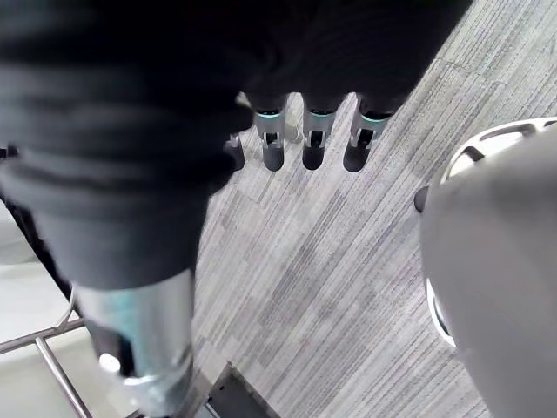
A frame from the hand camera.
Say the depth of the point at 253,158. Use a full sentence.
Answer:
The point at 253,158 is at a depth of 72 centimeters.
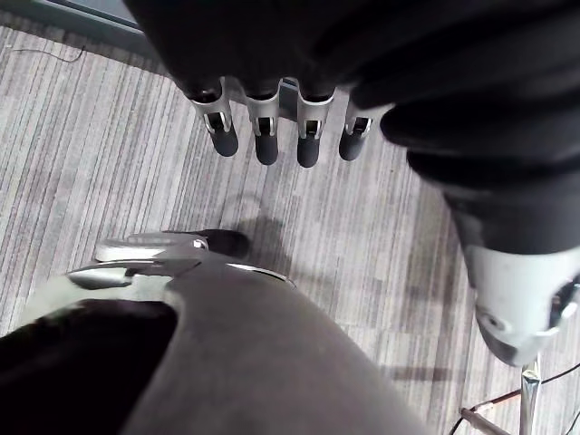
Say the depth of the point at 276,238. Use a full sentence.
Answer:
The point at 276,238 is at a depth of 62 centimeters.
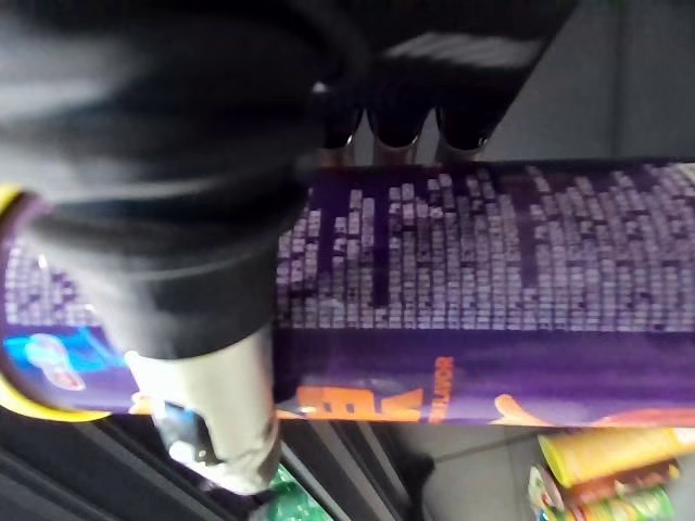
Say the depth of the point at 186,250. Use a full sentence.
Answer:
The point at 186,250 is at a depth of 5 centimeters.
